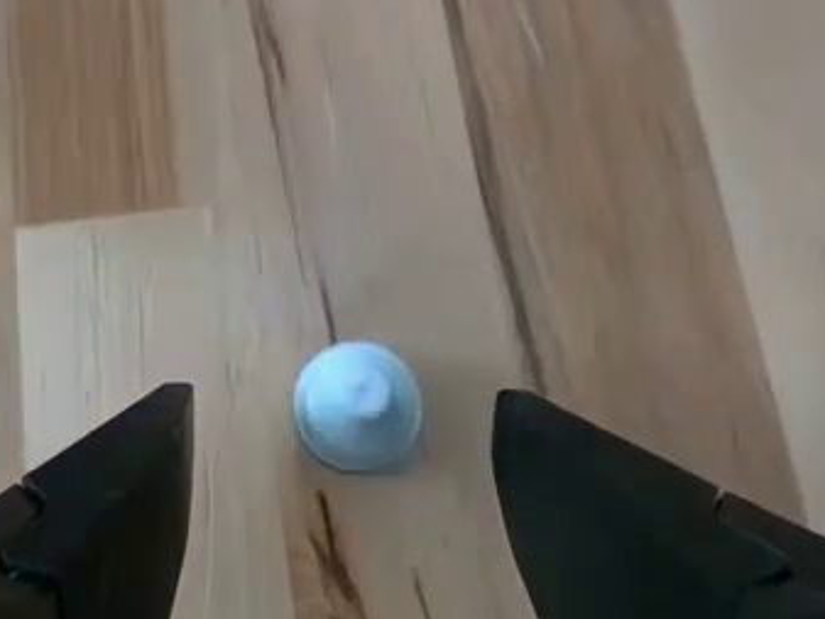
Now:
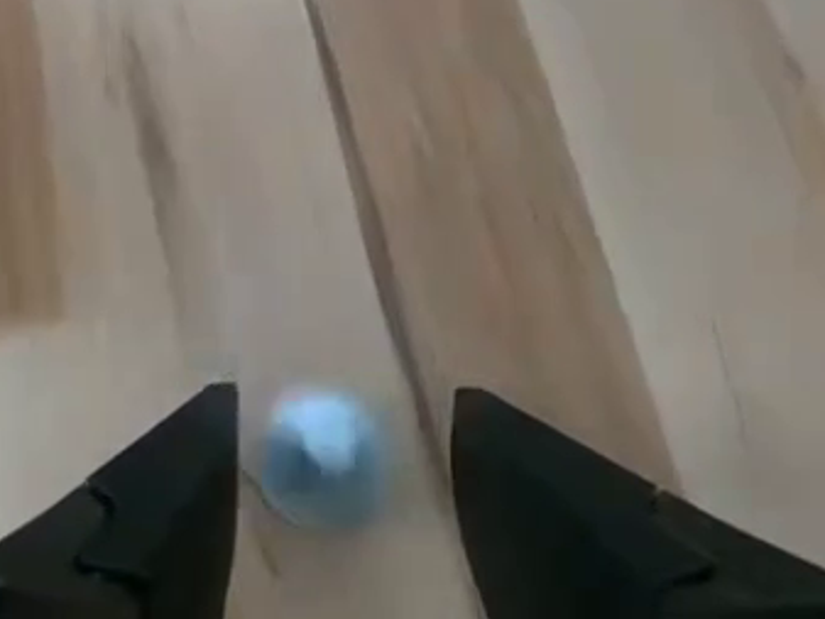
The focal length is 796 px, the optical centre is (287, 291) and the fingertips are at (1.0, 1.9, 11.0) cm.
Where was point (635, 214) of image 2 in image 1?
[750, 131]
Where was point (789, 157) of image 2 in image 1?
out of view
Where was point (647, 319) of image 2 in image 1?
[754, 238]
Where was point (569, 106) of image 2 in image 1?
[686, 12]
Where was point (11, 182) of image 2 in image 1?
[129, 73]
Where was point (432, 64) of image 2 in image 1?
out of view
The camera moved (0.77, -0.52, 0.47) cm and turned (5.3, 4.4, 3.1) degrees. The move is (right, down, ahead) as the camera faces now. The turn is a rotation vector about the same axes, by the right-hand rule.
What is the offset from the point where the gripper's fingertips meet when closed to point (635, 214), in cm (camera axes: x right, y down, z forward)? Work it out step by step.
In image 1: (750, 131)
Lens distortion: small, but the point shifts too little to triangulate reliably
Depth by eye ≈ 15.1 cm
Right of the camera = (x − centre x) × depth ÷ focal length = (635 − 287) × 15.1 ÷ 796 = 6.6 cm
Down from the camera = (y − centre y) × depth ÷ focal length = (214 − 291) × 15.1 ÷ 796 = -1.5 cm
From the fingertips = (right, down, depth) − fingertips = (6.6, -1.5, 15.1) − (1.0, 1.9, 11.0) = (5.6, -3.4, 4.1) cm
Is that point where the fingertips would close? no
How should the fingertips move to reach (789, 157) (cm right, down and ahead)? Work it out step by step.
In image 1: out of view, so can't triangulate
Depth by eye ≈ 15.6 cm
Right of the camera ≈ 10.0 cm
Down from the camera ≈ -2.6 cm
From the fingertips = (right, down, depth) − fingertips = (10.0, -2.6, 15.6) − (1.0, 1.9, 11.0) = (9.0, -4.5, 4.6) cm
Is that point where the fingertips would close? no
